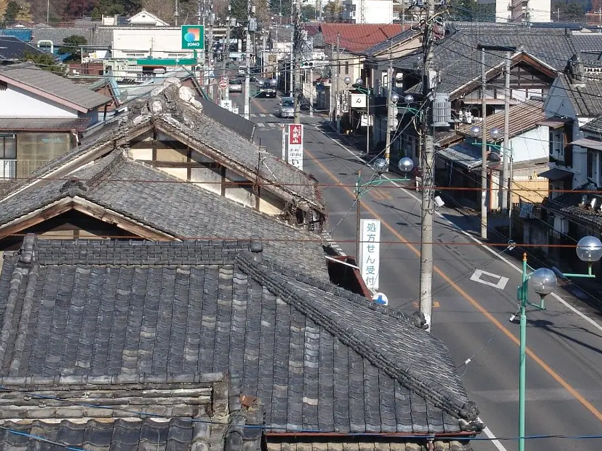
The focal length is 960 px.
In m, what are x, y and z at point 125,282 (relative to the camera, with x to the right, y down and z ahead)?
(-1.96, 0.64, 10.86)

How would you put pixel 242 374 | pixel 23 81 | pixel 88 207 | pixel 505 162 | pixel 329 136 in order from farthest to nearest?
1. pixel 329 136
2. pixel 505 162
3. pixel 23 81
4. pixel 88 207
5. pixel 242 374

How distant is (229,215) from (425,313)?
204 inches

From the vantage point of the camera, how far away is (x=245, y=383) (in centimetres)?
962

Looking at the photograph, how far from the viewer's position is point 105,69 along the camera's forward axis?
6053 centimetres

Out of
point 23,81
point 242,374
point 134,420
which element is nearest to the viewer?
point 134,420

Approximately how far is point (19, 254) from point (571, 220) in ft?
78.0

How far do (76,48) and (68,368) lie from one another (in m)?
60.3

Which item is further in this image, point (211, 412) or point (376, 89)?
point (376, 89)

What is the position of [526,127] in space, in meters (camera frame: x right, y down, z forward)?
(9.64, -4.20, 40.52)

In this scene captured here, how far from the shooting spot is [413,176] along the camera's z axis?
5055 cm

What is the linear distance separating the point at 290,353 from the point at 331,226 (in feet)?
88.9

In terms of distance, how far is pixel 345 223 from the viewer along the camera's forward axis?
38367 millimetres

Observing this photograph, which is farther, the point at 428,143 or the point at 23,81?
the point at 23,81

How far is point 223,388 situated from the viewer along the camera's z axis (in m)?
6.71

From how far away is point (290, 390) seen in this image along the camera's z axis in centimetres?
961

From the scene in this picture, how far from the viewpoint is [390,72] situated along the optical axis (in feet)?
206

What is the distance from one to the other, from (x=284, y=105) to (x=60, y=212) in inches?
2563

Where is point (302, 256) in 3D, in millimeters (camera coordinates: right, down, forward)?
(31, 547, 16949)

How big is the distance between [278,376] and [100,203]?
16.9 ft

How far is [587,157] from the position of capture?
33.2 meters

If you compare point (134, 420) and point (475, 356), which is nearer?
point (134, 420)

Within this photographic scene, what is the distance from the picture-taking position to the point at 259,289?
1079cm
